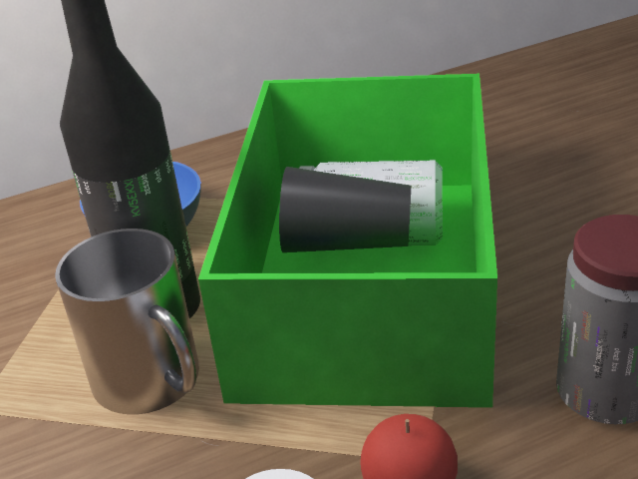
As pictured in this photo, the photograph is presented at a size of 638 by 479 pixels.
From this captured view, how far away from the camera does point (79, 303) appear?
63.4 cm

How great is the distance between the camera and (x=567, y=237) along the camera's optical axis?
2.709 ft

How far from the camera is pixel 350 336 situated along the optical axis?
2.099 ft

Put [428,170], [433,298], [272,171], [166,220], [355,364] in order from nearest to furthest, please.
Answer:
[433,298], [355,364], [166,220], [428,170], [272,171]

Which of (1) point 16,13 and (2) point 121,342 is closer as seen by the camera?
(2) point 121,342

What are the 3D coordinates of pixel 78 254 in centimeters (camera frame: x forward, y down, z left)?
(68.4, 1.2, 18.0)

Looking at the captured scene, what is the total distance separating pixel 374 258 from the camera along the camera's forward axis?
81.8 cm

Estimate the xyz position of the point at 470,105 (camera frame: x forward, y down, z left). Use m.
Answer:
(0.850, -0.124, -0.140)

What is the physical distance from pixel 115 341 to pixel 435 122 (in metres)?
0.380

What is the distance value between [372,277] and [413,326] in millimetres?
50

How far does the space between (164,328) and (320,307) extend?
0.108 m

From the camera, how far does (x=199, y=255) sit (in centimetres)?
84.9

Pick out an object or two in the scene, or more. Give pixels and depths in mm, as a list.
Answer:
- cup (341, 212): 724 mm

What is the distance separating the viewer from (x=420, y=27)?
1296 mm

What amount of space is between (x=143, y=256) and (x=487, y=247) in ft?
0.866

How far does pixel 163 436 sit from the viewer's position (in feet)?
2.202

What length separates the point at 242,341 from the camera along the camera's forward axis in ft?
2.142

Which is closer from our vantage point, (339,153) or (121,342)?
(121,342)
